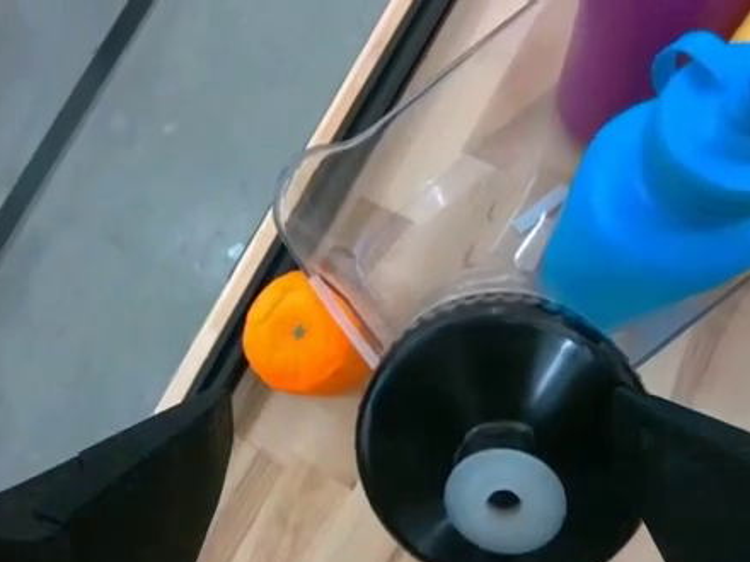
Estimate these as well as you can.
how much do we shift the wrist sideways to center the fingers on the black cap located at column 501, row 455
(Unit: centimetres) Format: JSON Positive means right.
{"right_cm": 1.4}

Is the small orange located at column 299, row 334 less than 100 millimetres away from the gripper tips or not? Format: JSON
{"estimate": false}

